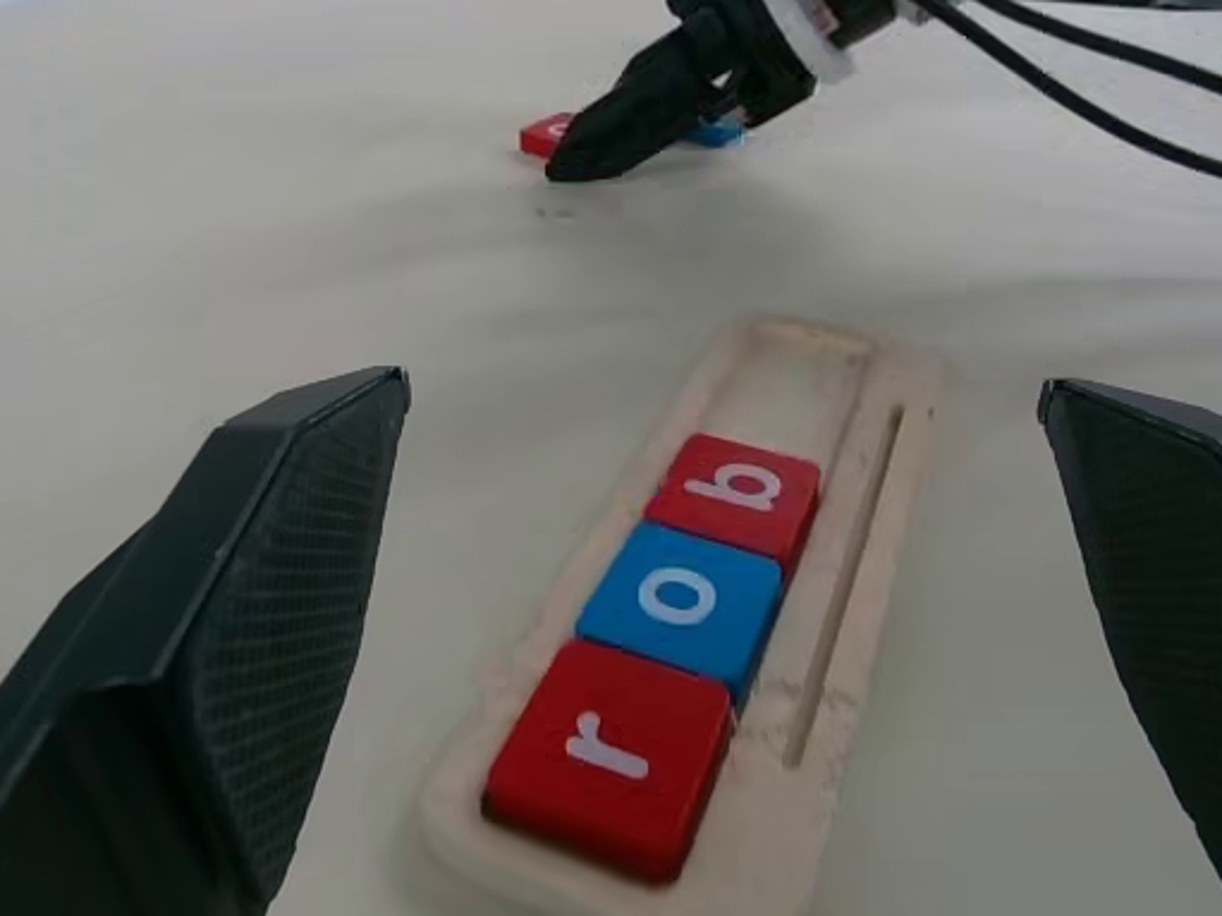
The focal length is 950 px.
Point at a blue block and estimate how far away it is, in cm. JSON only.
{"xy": [689, 603], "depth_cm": 17.7}
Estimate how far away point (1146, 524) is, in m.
0.082
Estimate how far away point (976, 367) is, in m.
0.266
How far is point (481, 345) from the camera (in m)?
0.275
